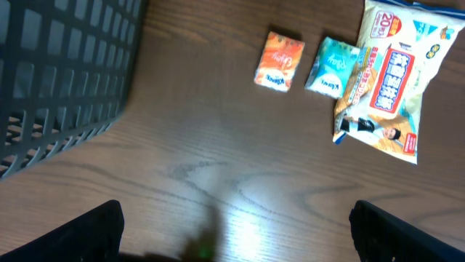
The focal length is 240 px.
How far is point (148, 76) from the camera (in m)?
0.375
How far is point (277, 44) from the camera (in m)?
0.330
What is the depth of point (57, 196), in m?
0.411
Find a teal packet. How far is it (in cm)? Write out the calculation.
Location: (338, 54)
Edge pixels: (323, 93), (342, 42)
Size in pixels = sqrt((342 - 323)^2 + (93 - 42)^2) = 54 px
Actual size: about 7.4 cm
Depth = focal length * actual size / size in pixels = 240 * 7.4 / 54 = 32.9 cm
